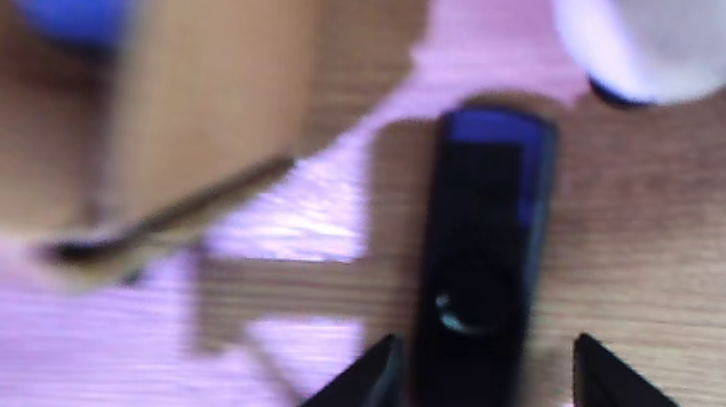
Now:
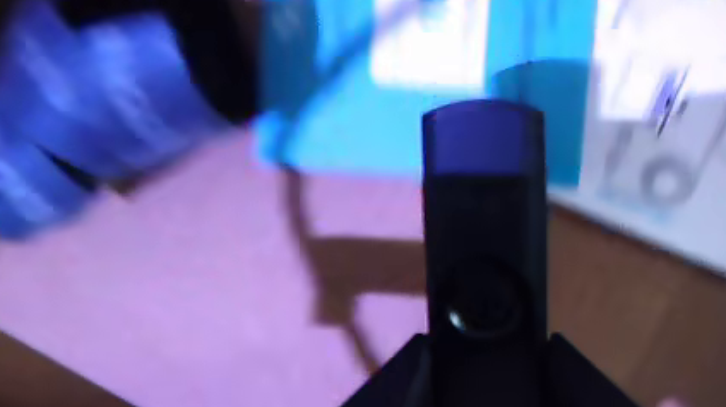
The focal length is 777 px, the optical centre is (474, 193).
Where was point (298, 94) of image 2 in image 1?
out of view
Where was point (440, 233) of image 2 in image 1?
moved
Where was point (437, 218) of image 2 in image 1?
moved
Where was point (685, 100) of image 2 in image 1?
out of view
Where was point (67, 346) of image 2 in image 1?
out of view
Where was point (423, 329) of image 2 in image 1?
on the gripper
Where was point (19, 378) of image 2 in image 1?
out of view
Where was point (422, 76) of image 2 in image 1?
out of view
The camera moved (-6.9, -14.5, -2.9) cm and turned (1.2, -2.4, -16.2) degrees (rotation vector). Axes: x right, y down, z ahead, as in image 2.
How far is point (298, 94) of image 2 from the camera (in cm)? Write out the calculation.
In image 1: out of view, so can't triangulate
Depth by eye ≈ 14.9 cm
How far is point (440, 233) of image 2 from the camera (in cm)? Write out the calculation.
In image 1: it moved, so can't triangulate
Depth by eye ≈ 12.0 cm
